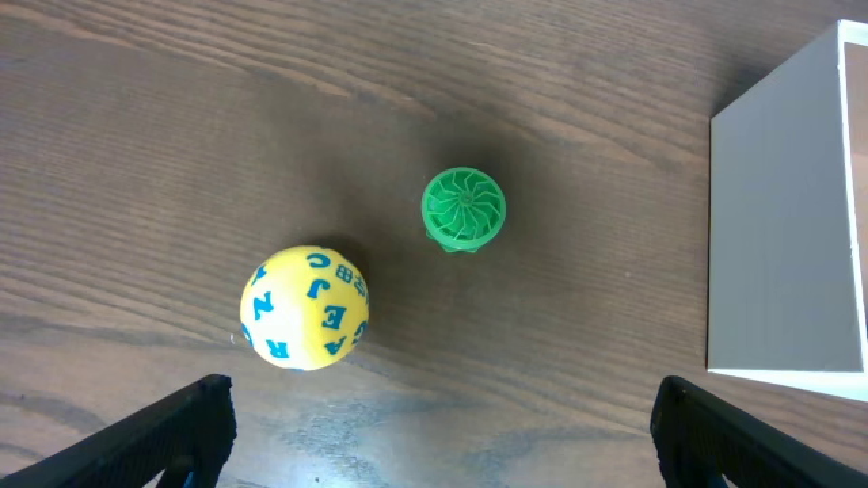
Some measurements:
Query: If this picture were rotated 90 degrees clockwise, which of the yellow ball or the green toy would be further left?
Result: the yellow ball
Query: If someone said the yellow ball is to the right of the green toy in this photo, would they be wrong?
Result: yes
Query: Would shifting the gripper to the left, as the camera sees it, shrink its sideways misalignment with the yellow ball?
Result: yes
